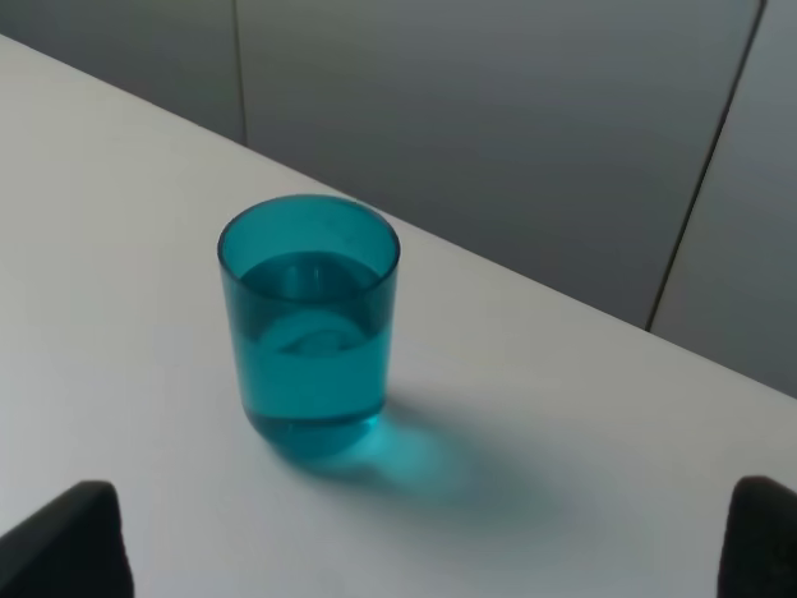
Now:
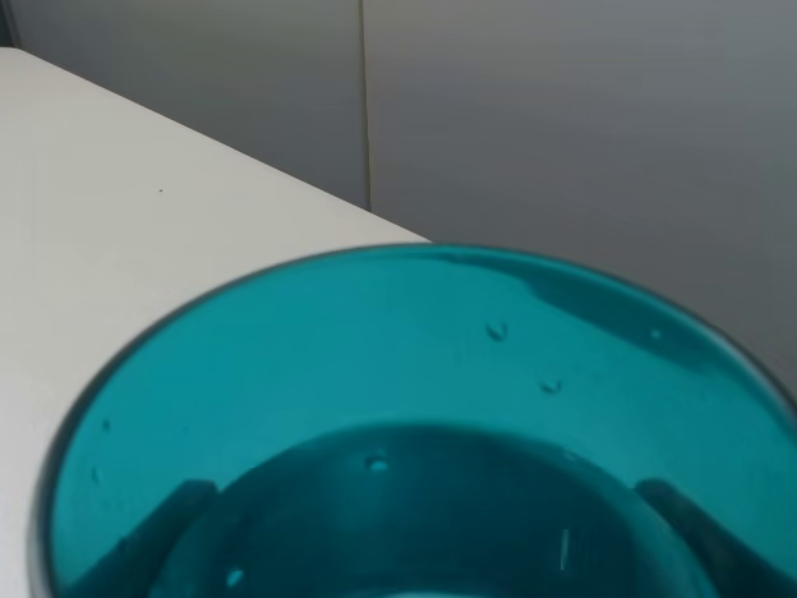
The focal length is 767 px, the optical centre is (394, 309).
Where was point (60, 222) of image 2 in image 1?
[72, 163]
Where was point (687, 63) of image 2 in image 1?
[453, 57]
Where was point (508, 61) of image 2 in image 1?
[348, 47]
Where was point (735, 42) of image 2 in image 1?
[477, 48]
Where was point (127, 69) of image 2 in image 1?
[46, 25]
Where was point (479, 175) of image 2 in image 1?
[332, 119]
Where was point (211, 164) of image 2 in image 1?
[157, 120]
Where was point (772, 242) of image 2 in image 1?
[505, 165]
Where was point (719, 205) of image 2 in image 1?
[477, 143]
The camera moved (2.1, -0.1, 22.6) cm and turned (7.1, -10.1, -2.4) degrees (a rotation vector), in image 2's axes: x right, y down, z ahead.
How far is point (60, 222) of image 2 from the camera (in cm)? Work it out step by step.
In image 1: (72, 163)
Lens distortion: small
Without the rotation = (72, 163) rotated by (-7.1, 10.1, 2.4) degrees = (229, 255)
Shift in x = 229 − 60 = 169 px
Pixels from centre = 229 − 394 = -165 px
Depth = (focal length × move right − pixels from centre × move ahead) ÷ shift = (767 × 2.1 − (-165) × 22.6) ÷ 169 = (1610.7 − (-3729)) ÷ 169 = 5339.7 ÷ 169 = 31.6 cm
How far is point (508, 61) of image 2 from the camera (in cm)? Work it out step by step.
In image 1: (348, 47)
Lens distortion: small
Without the rotation = (348, 47) rotated by (-7.1, 10.1, 2.4) degrees = (492, 149)
Shift in y = 149 − 61 = 88 px
Pixels from centre = 149 − 309 = -160 px
Depth = (focal length × move down − pixels from centre × move ahead) ÷ shift = (767 × (-0.1) − (-160) × 22.6) ÷ 88 = (-76.7 − (-3616)) ÷ 88 = 3539.3 ÷ 88 = 40.2 cm
